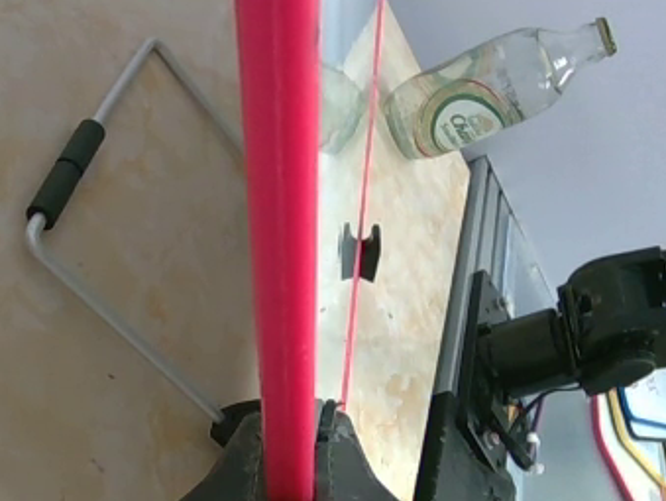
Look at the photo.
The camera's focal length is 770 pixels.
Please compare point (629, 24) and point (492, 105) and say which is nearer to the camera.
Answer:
point (492, 105)
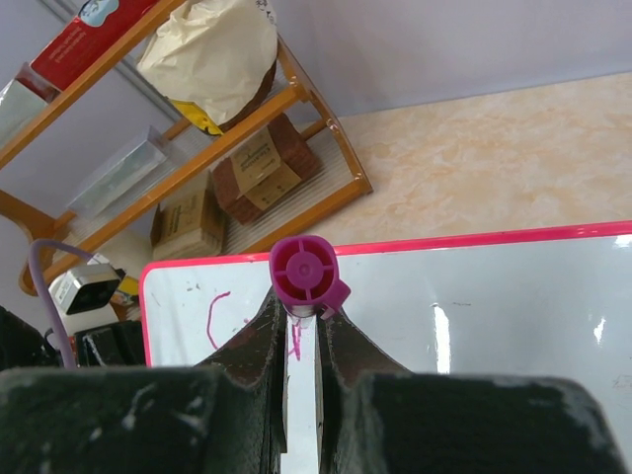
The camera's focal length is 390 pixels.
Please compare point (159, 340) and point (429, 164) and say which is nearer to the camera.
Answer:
point (159, 340)
